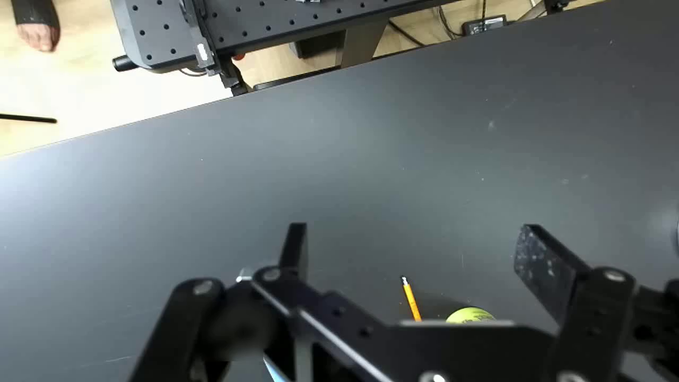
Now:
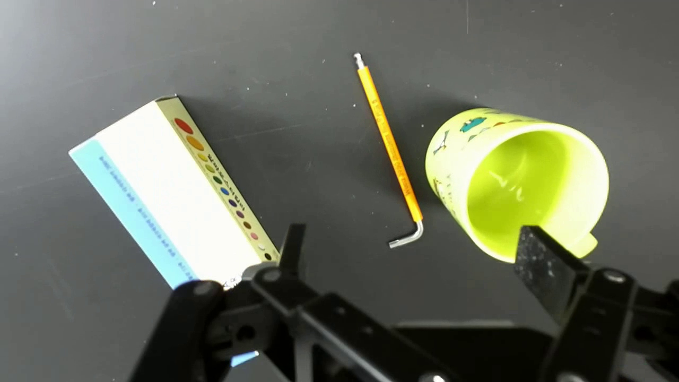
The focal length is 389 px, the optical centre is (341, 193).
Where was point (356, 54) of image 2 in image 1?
[403, 276]
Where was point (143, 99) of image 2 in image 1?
hidden
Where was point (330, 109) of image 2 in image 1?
[386, 304]
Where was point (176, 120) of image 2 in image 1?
hidden
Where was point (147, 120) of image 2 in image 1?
hidden
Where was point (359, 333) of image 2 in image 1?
on the gripper
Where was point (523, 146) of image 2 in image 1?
hidden
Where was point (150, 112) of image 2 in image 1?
hidden
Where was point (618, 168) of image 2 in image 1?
hidden
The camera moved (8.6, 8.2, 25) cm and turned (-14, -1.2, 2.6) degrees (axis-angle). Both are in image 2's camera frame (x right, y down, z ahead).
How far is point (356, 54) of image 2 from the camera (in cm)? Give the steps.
Match in image 1: (403, 276)
Lens distortion: small
Corrected for the turn = (403, 276) rotated by (14, 1.2, -2.6) degrees = (412, 177)
Shift in y = 177 − 54 = 123 px
Pixels from centre = 177 − 193 = -16 px
Depth = (focal length × move down − pixels from centre × move ahead) ÷ shift = (389 × 8.2 − (-16) × 25) ÷ 123 = (3189.8 − (-400)) ÷ 123 = 3589.8 ÷ 123 = 29.2 cm
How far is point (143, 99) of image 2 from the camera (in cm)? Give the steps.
Match in image 1: hidden, so can't triangulate
Depth by eye ≈ 29.7 cm
